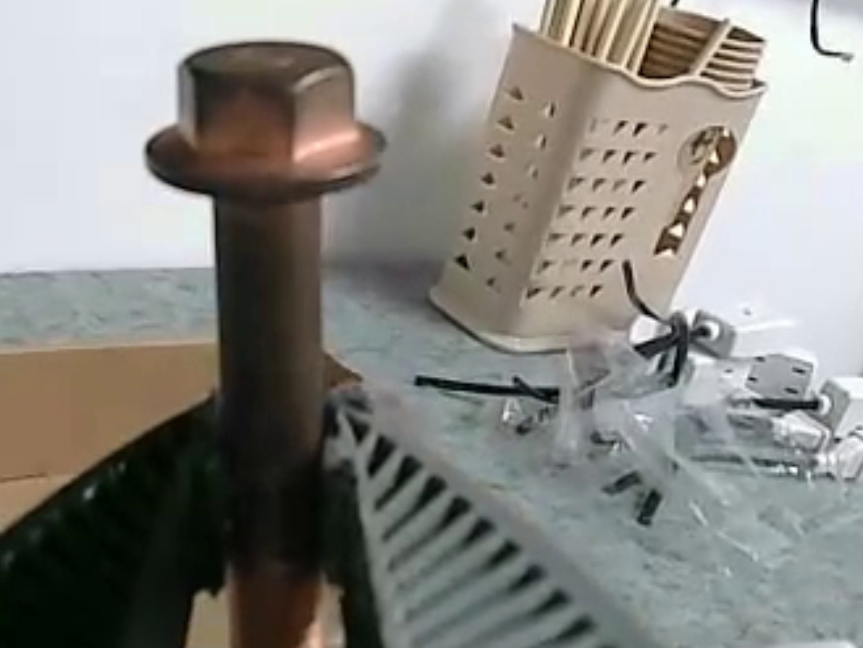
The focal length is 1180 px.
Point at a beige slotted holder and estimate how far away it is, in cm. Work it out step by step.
Position in the image: (604, 161)
Endpoints: (547, 349), (633, 76)
Apparent size = √((633 − 547)² + (349 − 76)²) = 286 px
Physical size ≈ 15.4 cm
Depth = focal length × physical size ÷ apparent size = 1180 × 15.4 ÷ 286 = 63.5 cm
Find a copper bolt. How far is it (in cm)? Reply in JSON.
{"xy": [271, 140], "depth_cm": 10.2}
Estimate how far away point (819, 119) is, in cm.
91.5
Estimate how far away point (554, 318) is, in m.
0.638
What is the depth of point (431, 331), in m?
0.626
